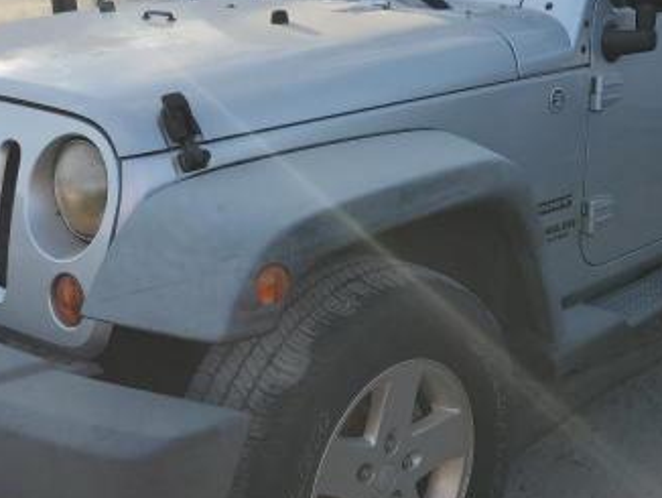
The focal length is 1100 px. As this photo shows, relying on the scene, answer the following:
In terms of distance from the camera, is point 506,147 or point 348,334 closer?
point 348,334

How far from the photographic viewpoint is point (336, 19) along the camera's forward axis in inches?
111

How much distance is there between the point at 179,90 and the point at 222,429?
71 cm

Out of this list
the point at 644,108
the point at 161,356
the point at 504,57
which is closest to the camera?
the point at 161,356

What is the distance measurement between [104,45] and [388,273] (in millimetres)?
925

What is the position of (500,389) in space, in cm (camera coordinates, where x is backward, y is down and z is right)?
(-257, 32, 39)

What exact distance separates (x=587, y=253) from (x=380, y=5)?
3.01 ft

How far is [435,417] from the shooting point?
8.09 ft

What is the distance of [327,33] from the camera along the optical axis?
2649 millimetres

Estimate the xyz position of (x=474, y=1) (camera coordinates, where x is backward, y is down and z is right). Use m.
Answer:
(-3.06, -0.69, 0.40)

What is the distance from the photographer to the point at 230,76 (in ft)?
7.53

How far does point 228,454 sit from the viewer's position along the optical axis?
1897mm

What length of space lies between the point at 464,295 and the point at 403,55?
588mm

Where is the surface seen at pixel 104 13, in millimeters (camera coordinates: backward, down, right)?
(-3289, -711, -684)

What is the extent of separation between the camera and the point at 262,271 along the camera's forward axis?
1943mm

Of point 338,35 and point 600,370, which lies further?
point 600,370

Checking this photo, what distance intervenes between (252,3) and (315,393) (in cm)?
159

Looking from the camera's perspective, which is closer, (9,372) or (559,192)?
(9,372)

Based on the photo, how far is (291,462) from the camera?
2.06 meters

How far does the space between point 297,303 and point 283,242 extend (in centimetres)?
20

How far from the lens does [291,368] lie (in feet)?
6.73

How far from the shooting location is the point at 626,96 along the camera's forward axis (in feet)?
10.3

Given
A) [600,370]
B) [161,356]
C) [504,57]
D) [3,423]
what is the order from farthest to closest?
[600,370] > [504,57] > [161,356] > [3,423]
